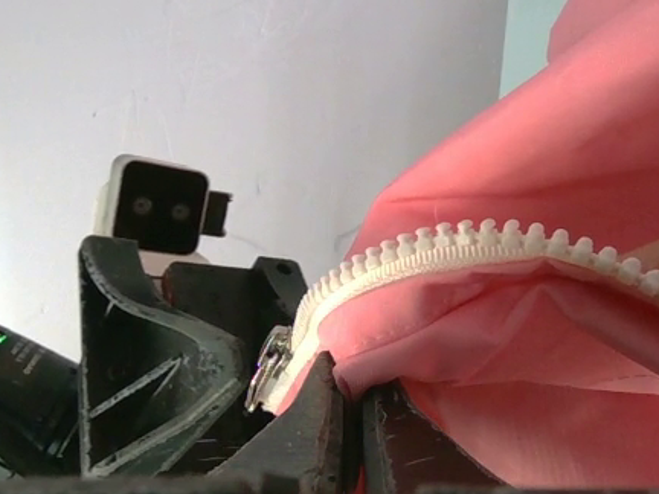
Query: What's the camera depth reading for the point at (x=466, y=255)? (Unit: centimetres) Reply in plain English.
Result: The scene depth at the point at (x=466, y=255) is 12.2 cm.
Query: Say whether the point at (x=523, y=304) sits closer to the lens than the point at (x=580, y=151) does. Return a boolean.
Result: true
Query: Between the point at (x=498, y=305) and the point at (x=580, y=151), how far is it? (Unit: centimetres) Reply in plain English.
Result: The Euclidean distance from the point at (x=580, y=151) to the point at (x=498, y=305) measures 4.9 cm.
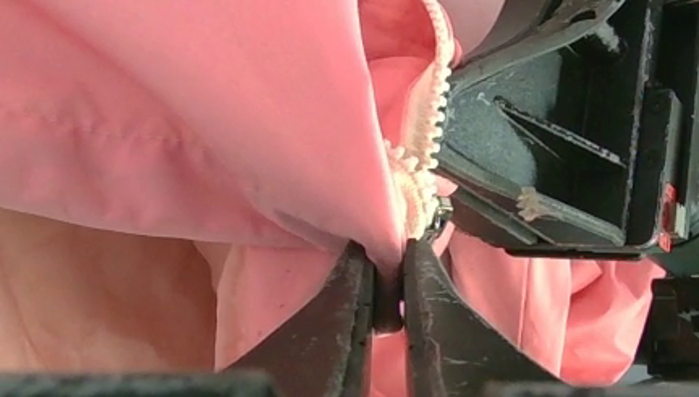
Query: What's the camera depth reading for the point at (x=12, y=81)? (Unit: centimetres) Reply in plain English.
Result: The scene depth at the point at (x=12, y=81) is 17.7 cm.
Query: Say whether the point at (x=227, y=104) sits closer to the lens than the point at (x=458, y=177) does. Return a boolean.
Result: true
Query: Between the point at (x=458, y=177) and the point at (x=88, y=115), how far is it? (Unit: centimetres) Reply in plain English.
Result: The Euclidean distance from the point at (x=88, y=115) to the point at (x=458, y=177) measures 9.4 cm.
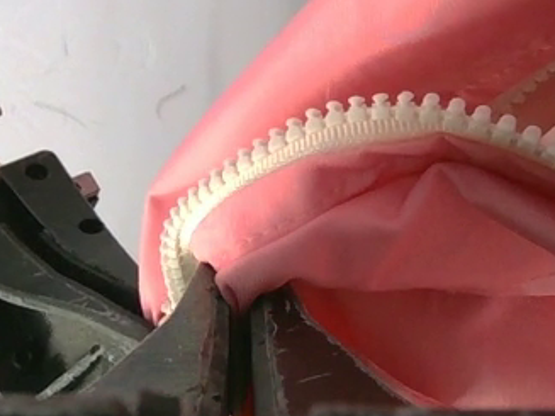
Query: What's the camera depth reading for the point at (x=123, y=294)? (Unit: centimetres) Reply in plain English.
Result: The scene depth at the point at (x=123, y=294) is 20.6 cm.
Query: Say whether the point at (x=229, y=48) sits closer to the lens than the point at (x=11, y=314) does. Return a boolean.
Result: false
Query: Between the point at (x=123, y=294) and the point at (x=95, y=243), how far is it? (Unit: centimetres) Reply in plain English.
Result: The Euclidean distance from the point at (x=95, y=243) to the point at (x=123, y=294) measures 2.8 cm.
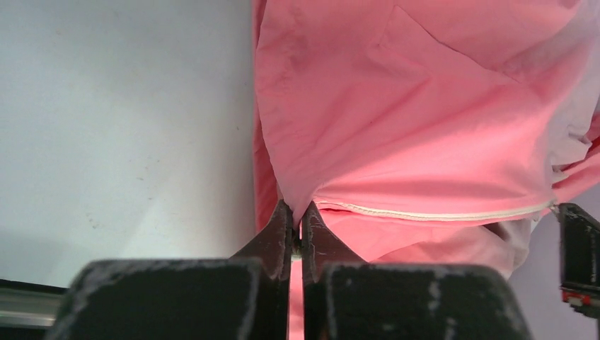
Query: What's the camera depth reading for the point at (x=577, y=269)? (Unit: centimetres) Reply in plain English.
Result: The scene depth at the point at (x=577, y=269) is 29.8 cm.
Query: Say whether the point at (x=188, y=164) sits closer to the lens than the point at (x=131, y=64) does. Return a boolean.
Result: false
Query: Between the point at (x=332, y=309) and the point at (x=188, y=164), how far is it? (Unit: centimetres) Reply in plain English.
Result: The Euclidean distance from the point at (x=188, y=164) to the point at (x=332, y=309) measures 19.1 cm.
